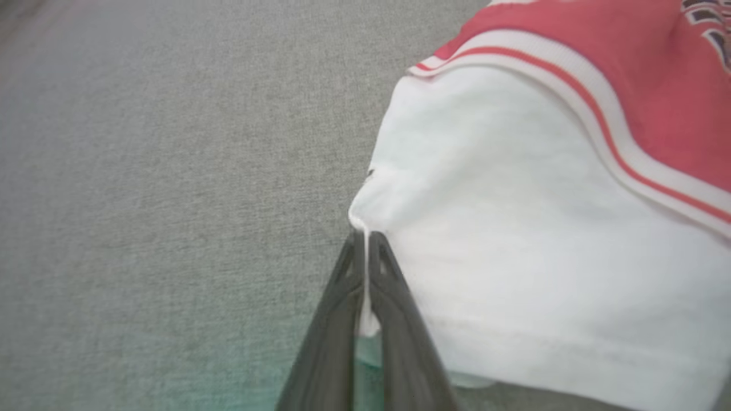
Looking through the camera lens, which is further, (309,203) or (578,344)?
(309,203)

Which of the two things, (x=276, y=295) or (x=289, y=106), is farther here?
(x=289, y=106)

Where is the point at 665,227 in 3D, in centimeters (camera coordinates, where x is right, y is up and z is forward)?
(9.7, -0.3, 8.5)

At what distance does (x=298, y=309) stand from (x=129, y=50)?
0.21m

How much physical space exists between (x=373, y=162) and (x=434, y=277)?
4.9 centimetres

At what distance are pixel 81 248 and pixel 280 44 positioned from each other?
0.449 feet

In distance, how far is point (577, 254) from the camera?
8.6cm

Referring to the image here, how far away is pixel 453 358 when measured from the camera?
0.08 metres

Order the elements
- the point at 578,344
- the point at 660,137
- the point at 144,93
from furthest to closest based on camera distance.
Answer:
the point at 144,93
the point at 660,137
the point at 578,344

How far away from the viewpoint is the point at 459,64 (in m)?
0.10

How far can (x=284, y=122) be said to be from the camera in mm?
125

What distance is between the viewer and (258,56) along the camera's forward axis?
0.15 metres

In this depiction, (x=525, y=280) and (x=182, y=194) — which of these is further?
(x=182, y=194)

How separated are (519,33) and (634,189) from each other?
67 mm

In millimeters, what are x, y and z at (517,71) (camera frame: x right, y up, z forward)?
(52, 50, 93)

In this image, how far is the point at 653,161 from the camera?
94mm

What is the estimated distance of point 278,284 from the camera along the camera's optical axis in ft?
0.31

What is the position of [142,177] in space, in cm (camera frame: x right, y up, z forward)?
(-9.8, 1.7, 12.0)

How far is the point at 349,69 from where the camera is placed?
13.8 centimetres

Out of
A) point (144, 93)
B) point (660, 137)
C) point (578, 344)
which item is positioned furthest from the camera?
point (144, 93)

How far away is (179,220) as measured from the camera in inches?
4.26

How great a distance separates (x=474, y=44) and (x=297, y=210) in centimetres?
9.2

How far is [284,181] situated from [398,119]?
0.05 metres
